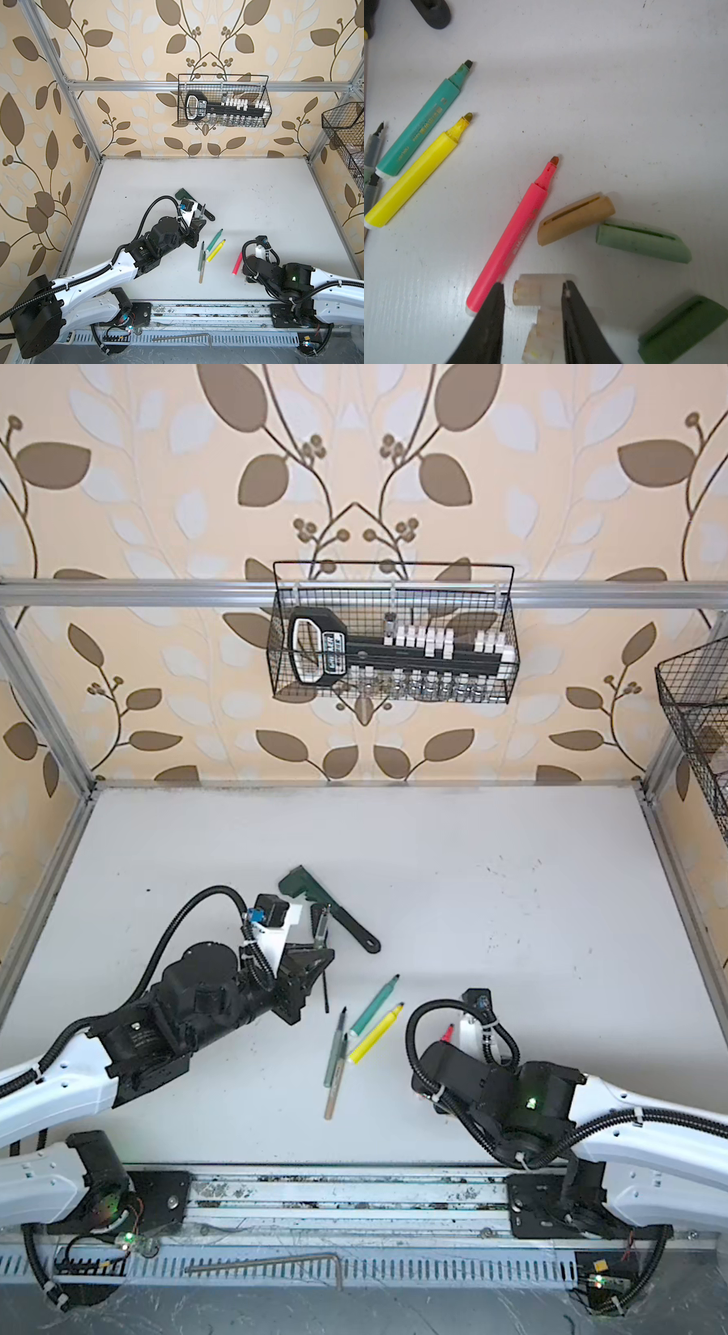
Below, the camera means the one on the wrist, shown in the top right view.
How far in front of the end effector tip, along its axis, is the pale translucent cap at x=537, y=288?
3.4 cm forward.
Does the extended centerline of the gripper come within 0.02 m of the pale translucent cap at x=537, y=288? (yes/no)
No
